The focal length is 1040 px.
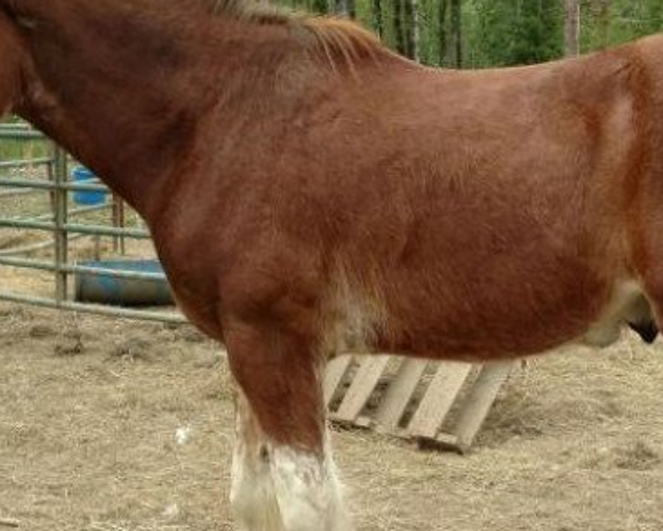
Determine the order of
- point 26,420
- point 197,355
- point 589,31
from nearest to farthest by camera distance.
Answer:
point 26,420 < point 197,355 < point 589,31

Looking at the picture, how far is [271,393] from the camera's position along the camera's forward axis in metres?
2.98

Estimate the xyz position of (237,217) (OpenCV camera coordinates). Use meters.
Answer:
(-0.27, -0.14, 2.97)

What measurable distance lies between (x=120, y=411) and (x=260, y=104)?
3588 millimetres

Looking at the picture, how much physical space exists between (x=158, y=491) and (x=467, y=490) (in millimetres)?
1485

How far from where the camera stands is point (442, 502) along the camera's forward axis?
15.7 ft

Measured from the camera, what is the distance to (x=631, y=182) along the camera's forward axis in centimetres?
275

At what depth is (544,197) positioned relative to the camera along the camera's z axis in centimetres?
280

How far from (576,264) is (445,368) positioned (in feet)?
10.3

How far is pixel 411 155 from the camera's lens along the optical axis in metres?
2.93

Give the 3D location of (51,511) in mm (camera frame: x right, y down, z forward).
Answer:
(-1273, 1122, 4750)

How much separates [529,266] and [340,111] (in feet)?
2.36

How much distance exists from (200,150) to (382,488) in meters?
2.48

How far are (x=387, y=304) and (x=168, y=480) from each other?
8.40 ft

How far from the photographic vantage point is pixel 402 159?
2933mm

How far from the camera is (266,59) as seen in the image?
317 cm

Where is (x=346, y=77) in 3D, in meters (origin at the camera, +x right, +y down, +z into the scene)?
(0.04, -0.56, 3.12)

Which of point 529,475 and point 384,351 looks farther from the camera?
point 529,475

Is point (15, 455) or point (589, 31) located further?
point (589, 31)

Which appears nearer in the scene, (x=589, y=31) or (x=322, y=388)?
(x=322, y=388)

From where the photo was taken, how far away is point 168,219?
3.09 m

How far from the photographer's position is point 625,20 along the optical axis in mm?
23464

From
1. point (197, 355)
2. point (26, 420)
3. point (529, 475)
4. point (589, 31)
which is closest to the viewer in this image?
point (529, 475)
